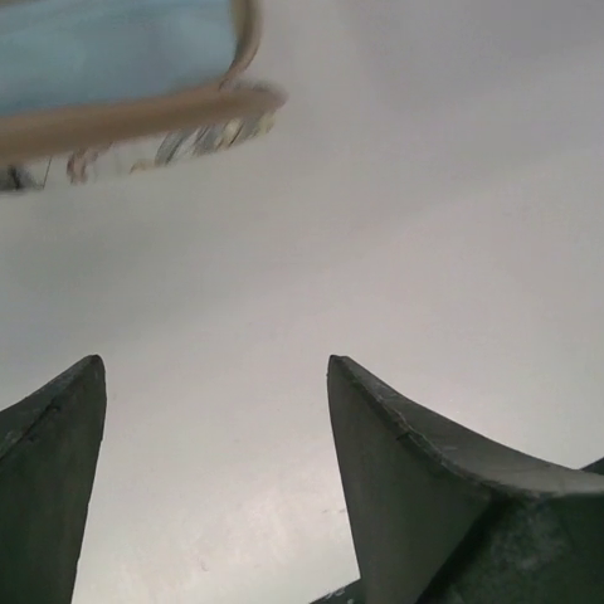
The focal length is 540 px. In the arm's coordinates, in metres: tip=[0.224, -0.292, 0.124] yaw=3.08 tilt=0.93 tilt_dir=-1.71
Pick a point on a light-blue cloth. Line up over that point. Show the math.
Light-blue cloth: at (43, 53)
Where the gripper would land: (193, 352)
Error right in the picture ≈ -0.069 m
Error up in the picture ≈ 0.136 m
Picture right, in the arm's axes = (cos(yaw), sin(yaw)) = (cos(3.08), sin(3.08)) = (-0.998, 0.062)
Picture up, in the arm's axes = (-sin(yaw), cos(yaw)) = (-0.062, -0.998)
Move = error right * picture right + error up * picture up = -0.069 * (-0.998, 0.062) + 0.136 * (-0.062, -0.998) = (0.060, -0.140) m
Target = tip + move = (0.224, -0.292) + (0.060, -0.140) = (0.284, -0.432) m
Distance to move = sqrt(0.060^2 + (-0.140)^2) = 0.152 m
Lined up before moving (within 0.02 m)? 0.152 >= 0.02, so no
